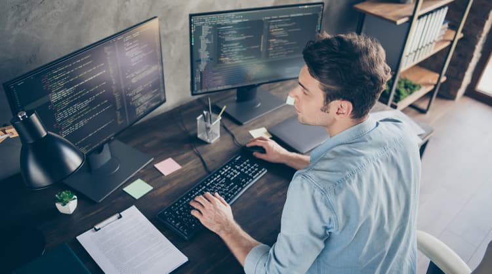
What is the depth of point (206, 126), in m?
1.774
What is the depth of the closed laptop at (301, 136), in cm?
185.0
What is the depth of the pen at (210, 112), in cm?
176.6
